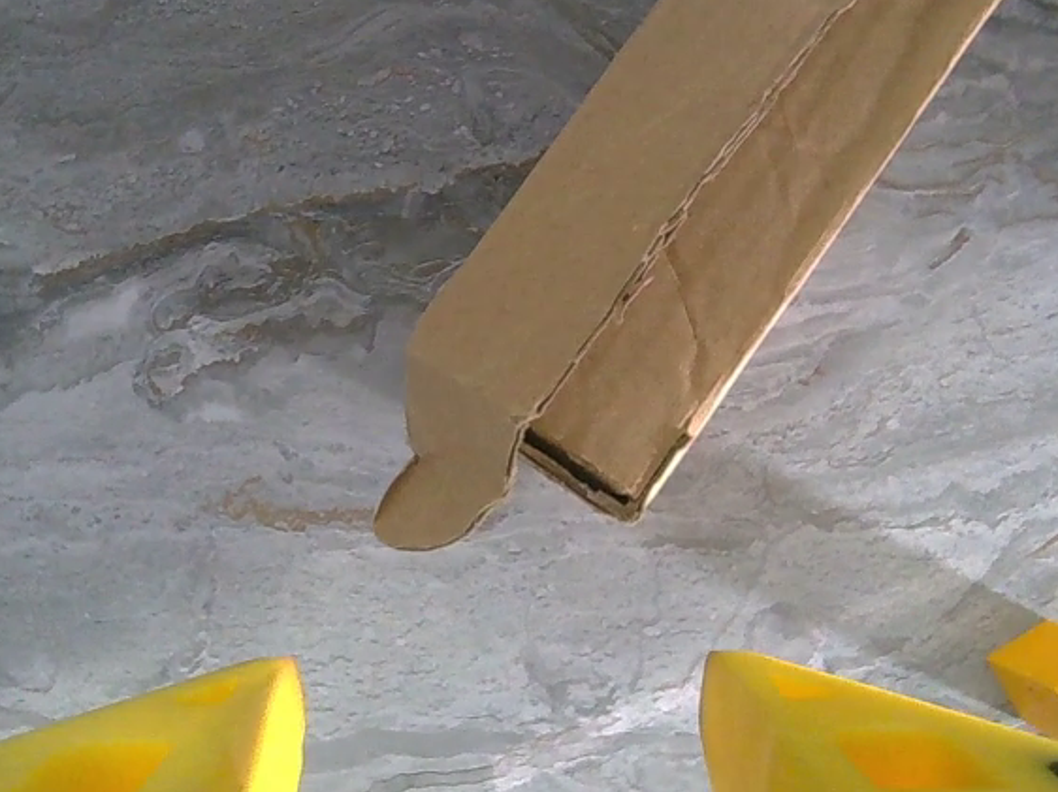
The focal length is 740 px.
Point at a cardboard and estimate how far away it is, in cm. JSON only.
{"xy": [610, 307], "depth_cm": 14.1}
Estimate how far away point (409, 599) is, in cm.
30.7
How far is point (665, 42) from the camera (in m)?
0.164
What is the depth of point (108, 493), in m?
0.307
